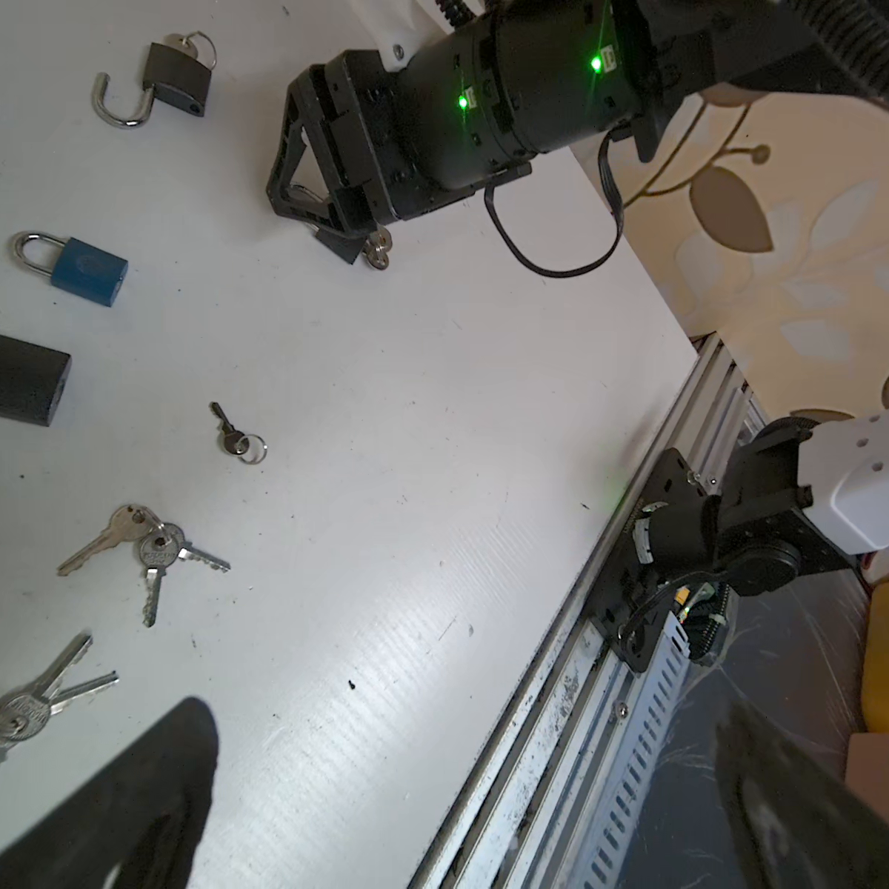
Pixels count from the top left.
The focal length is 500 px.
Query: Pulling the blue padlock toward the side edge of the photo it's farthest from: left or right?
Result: right
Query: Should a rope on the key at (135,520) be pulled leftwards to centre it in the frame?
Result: no
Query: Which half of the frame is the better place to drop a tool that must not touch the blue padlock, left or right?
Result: right
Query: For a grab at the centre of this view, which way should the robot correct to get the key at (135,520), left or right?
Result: left
